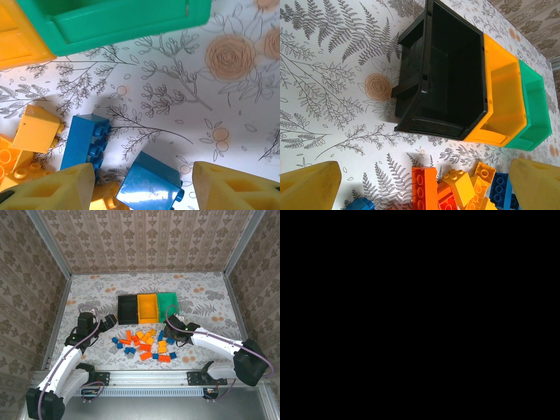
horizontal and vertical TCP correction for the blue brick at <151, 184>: 0.6 centimeters right, 3.1 centimeters down
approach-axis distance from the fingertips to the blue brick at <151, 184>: 1.7 centimeters
